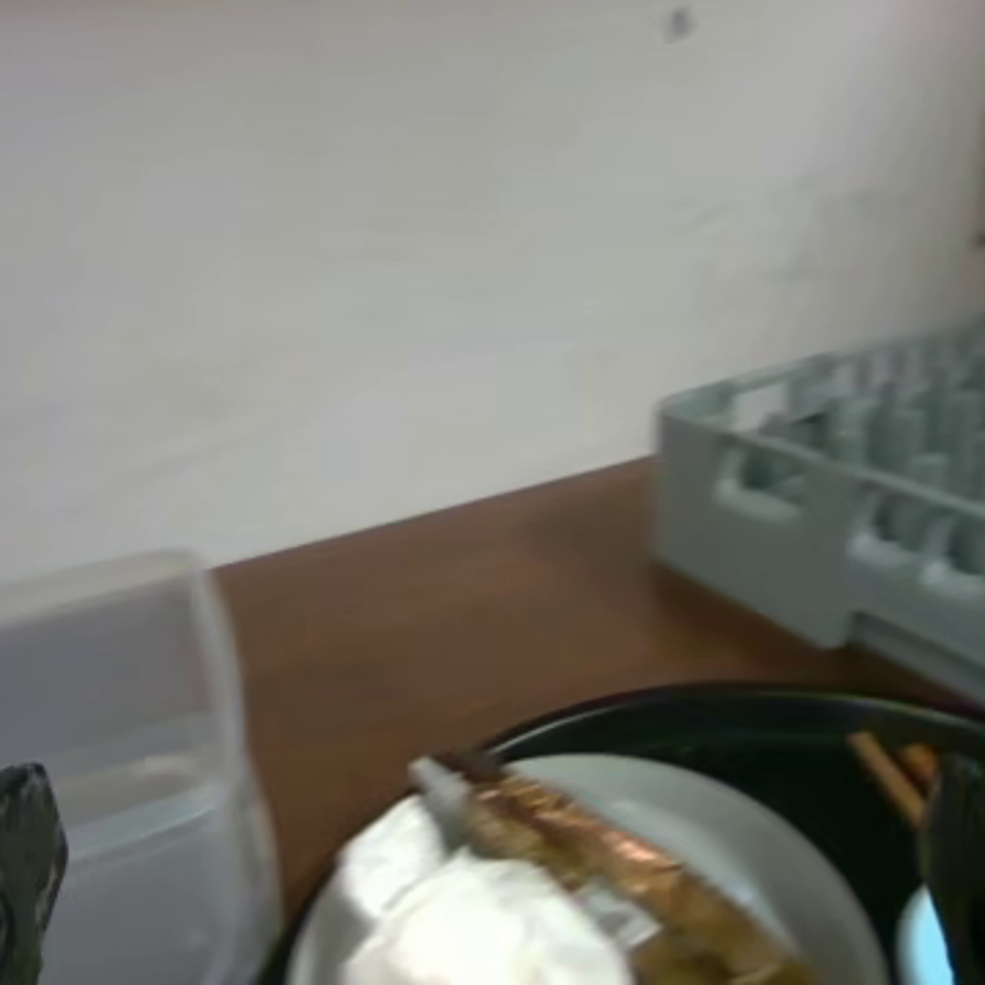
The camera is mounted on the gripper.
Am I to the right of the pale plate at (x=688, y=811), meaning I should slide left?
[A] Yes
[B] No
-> [B] No
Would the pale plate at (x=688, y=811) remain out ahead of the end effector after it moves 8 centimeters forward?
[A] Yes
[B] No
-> [A] Yes
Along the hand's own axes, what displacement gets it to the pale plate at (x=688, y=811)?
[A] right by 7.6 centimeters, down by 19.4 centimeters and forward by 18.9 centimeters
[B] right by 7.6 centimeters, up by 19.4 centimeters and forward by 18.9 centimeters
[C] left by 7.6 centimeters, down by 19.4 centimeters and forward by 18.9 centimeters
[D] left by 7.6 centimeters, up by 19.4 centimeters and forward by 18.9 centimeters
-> [A] right by 7.6 centimeters, down by 19.4 centimeters and forward by 18.9 centimeters
